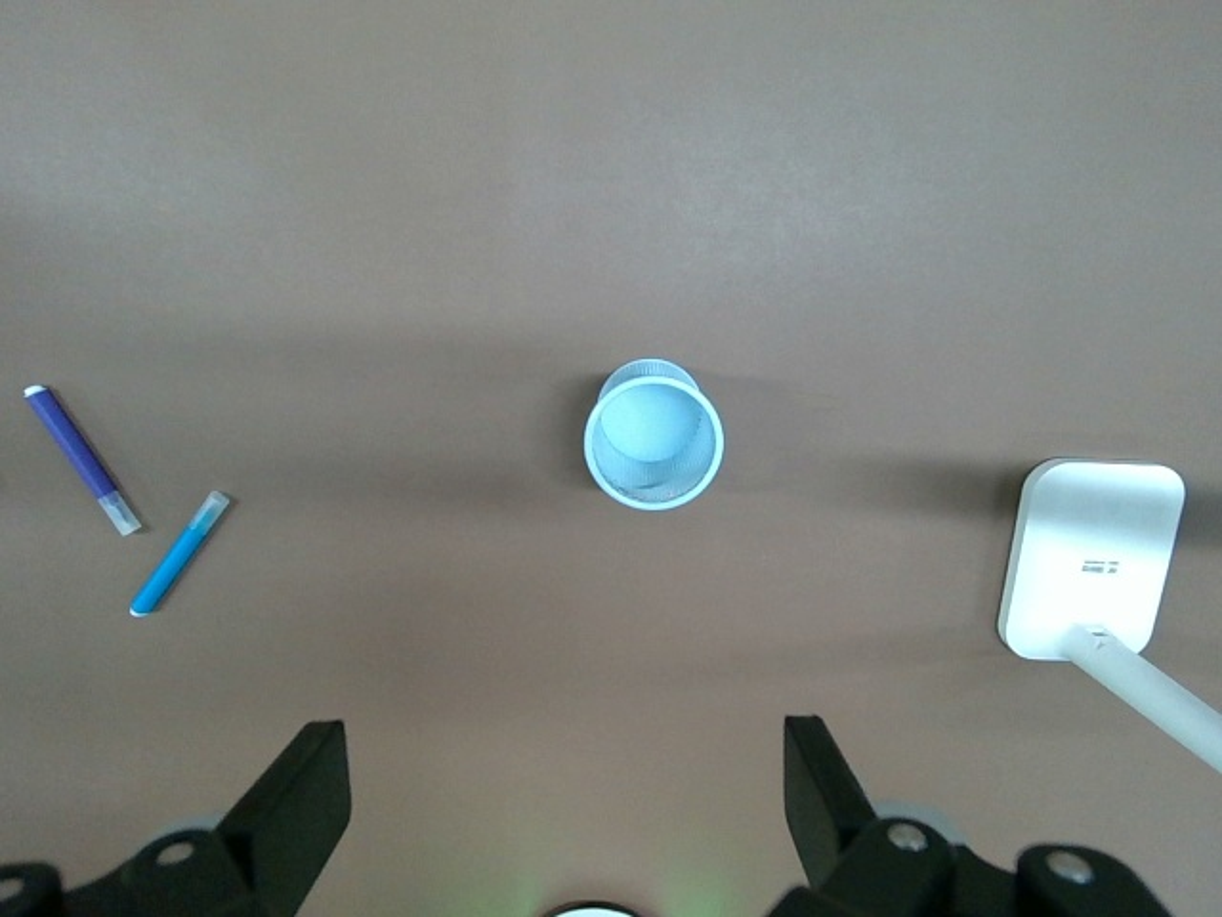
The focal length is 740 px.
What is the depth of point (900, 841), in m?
0.10
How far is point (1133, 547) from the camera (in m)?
0.57
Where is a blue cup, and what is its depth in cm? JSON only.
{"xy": [655, 440], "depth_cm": 56.8}
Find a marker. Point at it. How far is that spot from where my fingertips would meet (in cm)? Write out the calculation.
Where the fingertips would meet: pixel (566, 730), depth ≈ 16.4 cm
Marker: pixel (41, 396), depth ≈ 56.4 cm
Ahead = object depth − fingertip depth = 56.4 − 16.4 = 40.0 cm
Right of the fingertips ≈ -43.2 cm
Down from the fingertips ≈ -11.0 cm
Total distance = √(ahead² + right² + down²) = √(40.0² + (-43.2)² + (-11.0)²) = 59.9 cm
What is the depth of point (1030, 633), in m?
0.60
